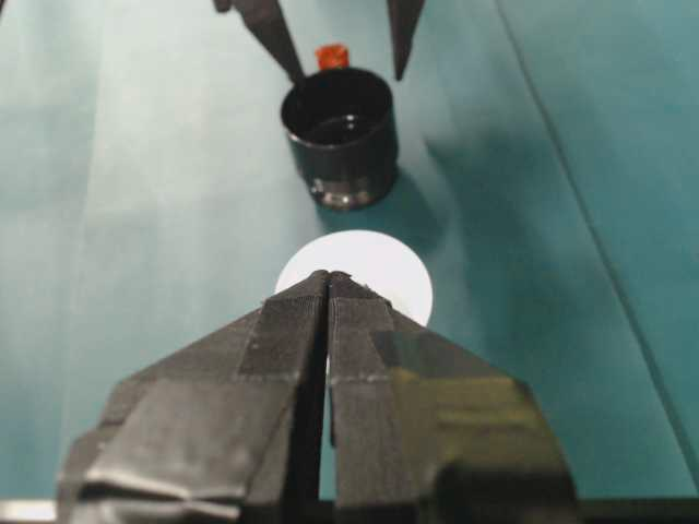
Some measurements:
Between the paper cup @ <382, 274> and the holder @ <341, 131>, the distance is 16 centimeters.
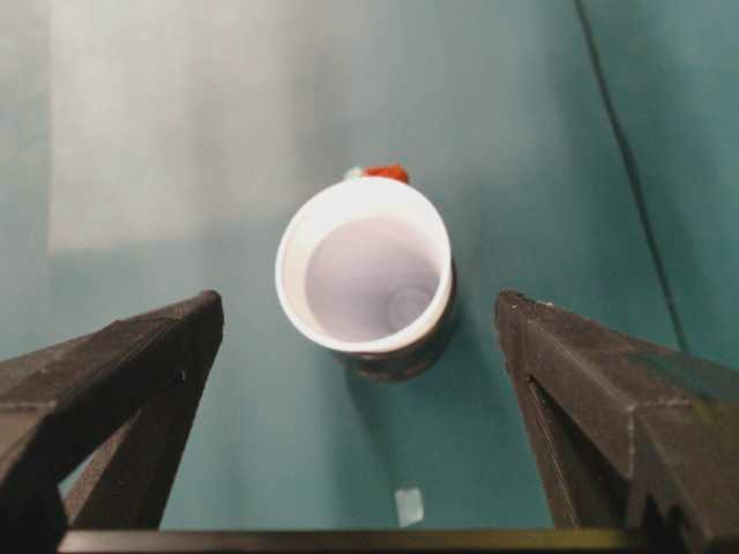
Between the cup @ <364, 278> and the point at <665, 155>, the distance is 19 centimeters.
